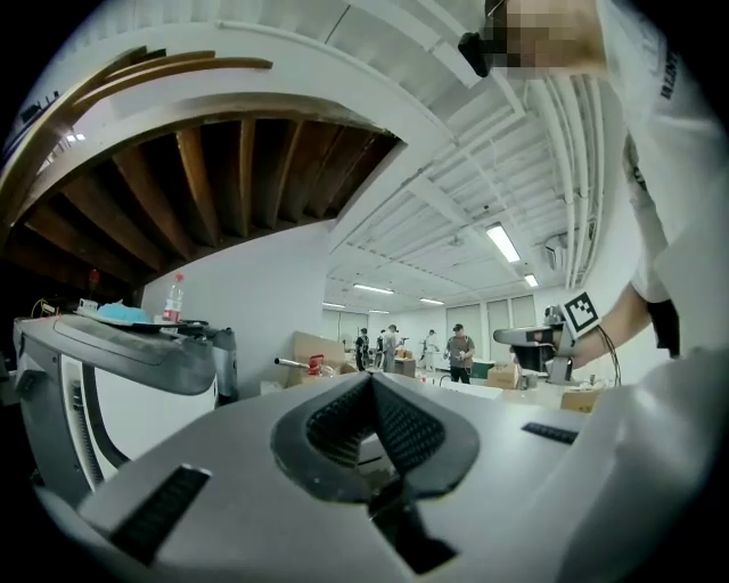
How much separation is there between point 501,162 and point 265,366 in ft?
9.388

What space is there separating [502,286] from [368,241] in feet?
12.792

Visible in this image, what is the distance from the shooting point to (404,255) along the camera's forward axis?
3062 mm

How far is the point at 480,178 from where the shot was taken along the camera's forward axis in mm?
1335

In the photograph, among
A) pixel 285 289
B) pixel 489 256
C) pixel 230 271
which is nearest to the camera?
pixel 230 271

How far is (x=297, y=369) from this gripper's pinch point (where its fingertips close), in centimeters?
122.6

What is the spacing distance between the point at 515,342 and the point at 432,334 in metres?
5.016

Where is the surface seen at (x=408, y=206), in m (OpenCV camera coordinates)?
(0.486, -0.981, 1.871)

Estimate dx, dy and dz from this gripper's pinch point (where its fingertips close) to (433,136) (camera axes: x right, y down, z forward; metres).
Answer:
(0.422, -1.053, 0.737)

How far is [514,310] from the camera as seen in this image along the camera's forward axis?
402.7 cm

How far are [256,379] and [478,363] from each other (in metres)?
5.607

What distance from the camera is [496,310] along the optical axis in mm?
4353

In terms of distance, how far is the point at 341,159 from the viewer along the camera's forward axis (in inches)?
43.78

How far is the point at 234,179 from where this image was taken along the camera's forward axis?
73.2cm

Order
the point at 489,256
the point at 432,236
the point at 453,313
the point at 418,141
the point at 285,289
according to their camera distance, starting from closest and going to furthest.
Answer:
the point at 418,141 < the point at 285,289 < the point at 432,236 < the point at 489,256 < the point at 453,313

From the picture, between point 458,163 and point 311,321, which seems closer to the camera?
point 458,163

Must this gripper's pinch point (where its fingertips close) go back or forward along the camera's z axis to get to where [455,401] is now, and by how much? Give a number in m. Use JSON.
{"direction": "back", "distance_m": 0.045}

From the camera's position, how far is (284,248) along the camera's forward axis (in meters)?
1.624

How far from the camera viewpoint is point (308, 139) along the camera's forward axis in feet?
2.650

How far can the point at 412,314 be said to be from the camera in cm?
536.7

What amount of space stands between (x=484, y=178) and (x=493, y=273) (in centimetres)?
310.1

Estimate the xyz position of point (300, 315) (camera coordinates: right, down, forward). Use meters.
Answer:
(-0.685, 0.268, 1.687)

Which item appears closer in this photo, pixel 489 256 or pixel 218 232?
pixel 218 232

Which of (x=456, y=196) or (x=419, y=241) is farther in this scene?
(x=419, y=241)

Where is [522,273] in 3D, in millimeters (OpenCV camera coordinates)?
(3582, -374, 3157)

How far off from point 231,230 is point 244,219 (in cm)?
26.3

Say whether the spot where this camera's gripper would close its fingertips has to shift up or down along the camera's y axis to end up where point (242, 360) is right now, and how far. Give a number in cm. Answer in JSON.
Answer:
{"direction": "down", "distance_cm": 57.5}
